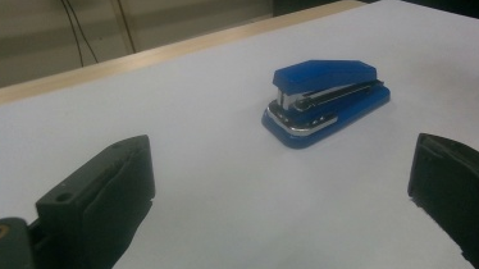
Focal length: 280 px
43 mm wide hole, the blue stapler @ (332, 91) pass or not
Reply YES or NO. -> NO
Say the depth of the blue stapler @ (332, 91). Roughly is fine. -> 26 cm
